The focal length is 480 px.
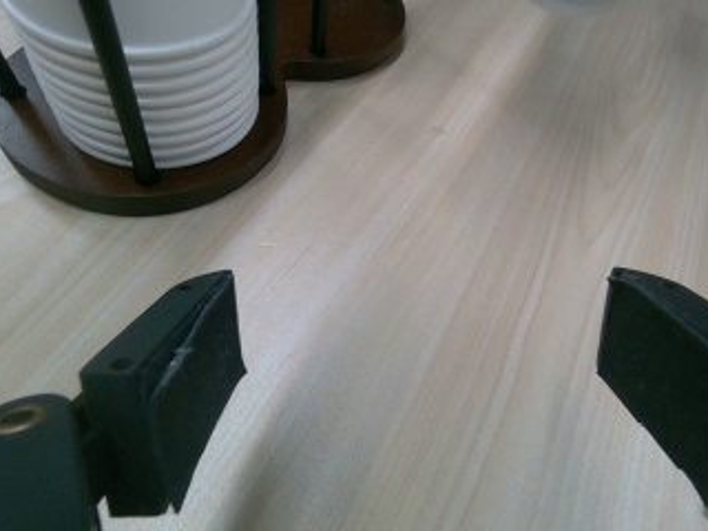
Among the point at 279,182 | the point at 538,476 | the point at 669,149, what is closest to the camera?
the point at 538,476

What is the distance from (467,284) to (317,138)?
0.088m

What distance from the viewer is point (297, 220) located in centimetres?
17.9

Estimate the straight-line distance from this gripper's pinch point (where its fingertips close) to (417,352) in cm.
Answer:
5.1

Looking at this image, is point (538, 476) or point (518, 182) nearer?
point (538, 476)

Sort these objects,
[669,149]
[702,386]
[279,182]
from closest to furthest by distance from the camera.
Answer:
[702,386]
[279,182]
[669,149]

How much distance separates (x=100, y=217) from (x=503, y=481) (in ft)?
0.514

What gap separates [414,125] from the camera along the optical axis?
0.218 meters

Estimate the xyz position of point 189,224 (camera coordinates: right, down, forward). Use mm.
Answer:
(-58, -15, 171)

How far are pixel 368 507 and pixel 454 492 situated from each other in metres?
0.025

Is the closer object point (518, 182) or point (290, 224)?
point (290, 224)

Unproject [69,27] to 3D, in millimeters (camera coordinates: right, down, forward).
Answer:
(-75, -63, 129)

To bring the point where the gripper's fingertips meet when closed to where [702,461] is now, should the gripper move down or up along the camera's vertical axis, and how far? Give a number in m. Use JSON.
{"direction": "down", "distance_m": 0.022}

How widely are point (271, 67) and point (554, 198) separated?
0.131 meters

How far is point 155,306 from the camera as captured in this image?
83 millimetres

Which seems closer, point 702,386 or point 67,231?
point 702,386

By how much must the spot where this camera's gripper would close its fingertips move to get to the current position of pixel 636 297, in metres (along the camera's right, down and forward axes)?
(0.035, -0.001, -0.030)

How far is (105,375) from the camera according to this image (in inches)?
2.50

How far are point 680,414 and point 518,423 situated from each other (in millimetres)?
82

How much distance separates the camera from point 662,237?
20.2cm

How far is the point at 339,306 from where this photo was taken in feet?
0.533

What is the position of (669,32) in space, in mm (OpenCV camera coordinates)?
(208, -154, 305)

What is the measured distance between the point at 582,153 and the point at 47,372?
0.231 meters

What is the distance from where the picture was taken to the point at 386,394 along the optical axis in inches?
5.83

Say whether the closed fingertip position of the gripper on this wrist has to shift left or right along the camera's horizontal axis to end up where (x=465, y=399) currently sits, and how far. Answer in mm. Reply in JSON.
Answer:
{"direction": "right", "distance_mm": 21}

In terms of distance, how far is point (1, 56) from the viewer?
16.7 cm

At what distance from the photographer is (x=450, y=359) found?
158 mm
